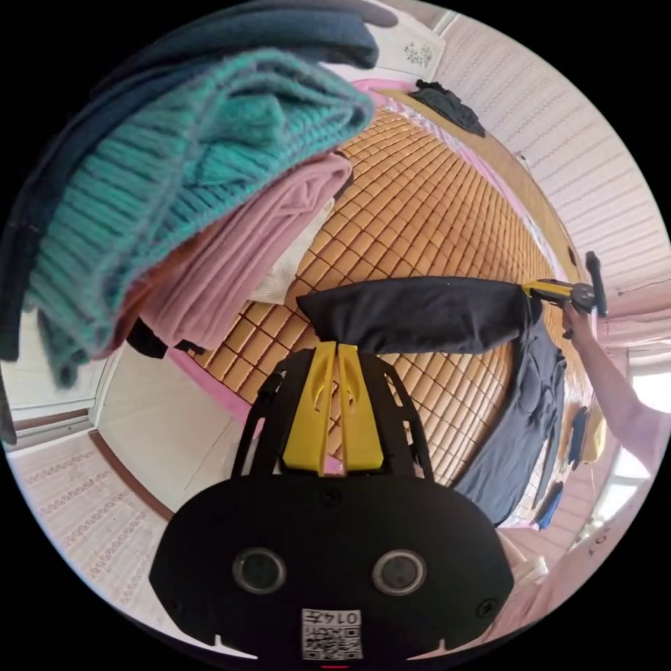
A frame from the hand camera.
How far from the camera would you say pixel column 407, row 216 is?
26.5 cm

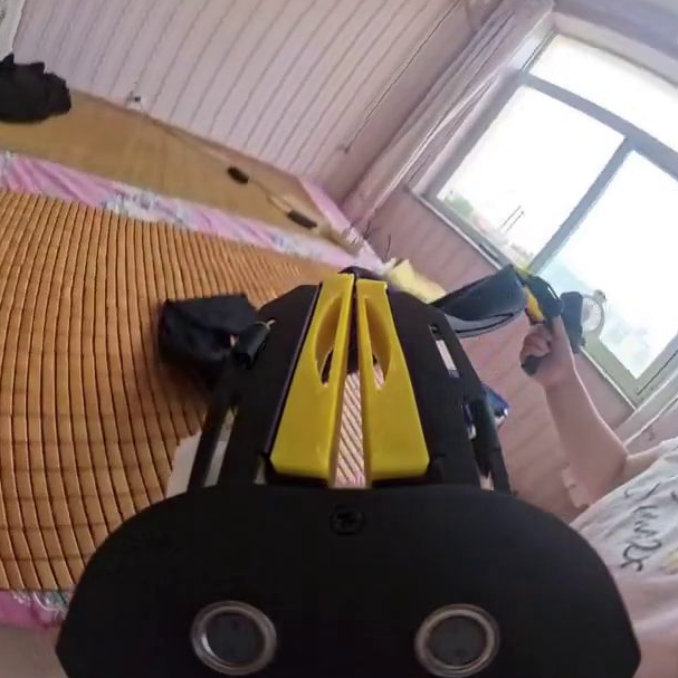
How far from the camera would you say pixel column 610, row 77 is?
112.1 cm

